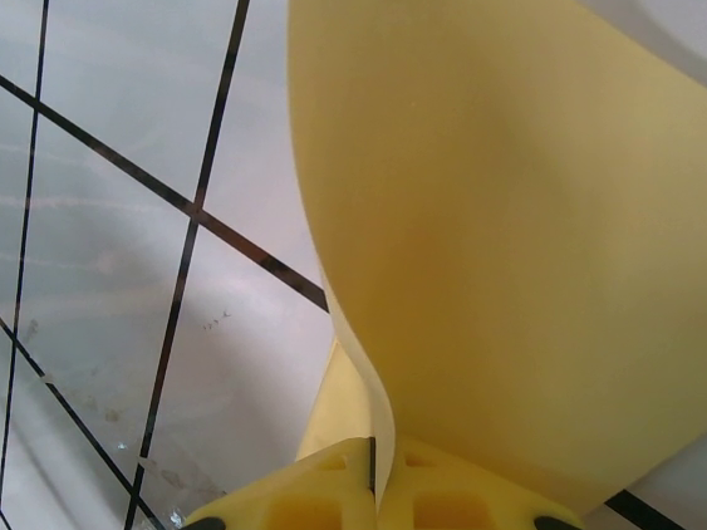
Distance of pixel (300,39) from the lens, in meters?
0.100 m
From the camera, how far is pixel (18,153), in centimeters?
19.6 cm
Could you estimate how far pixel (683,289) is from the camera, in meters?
0.062 m
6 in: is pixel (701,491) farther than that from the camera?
No
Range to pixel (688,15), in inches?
2.5 in
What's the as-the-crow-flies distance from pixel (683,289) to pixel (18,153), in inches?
8.8 in
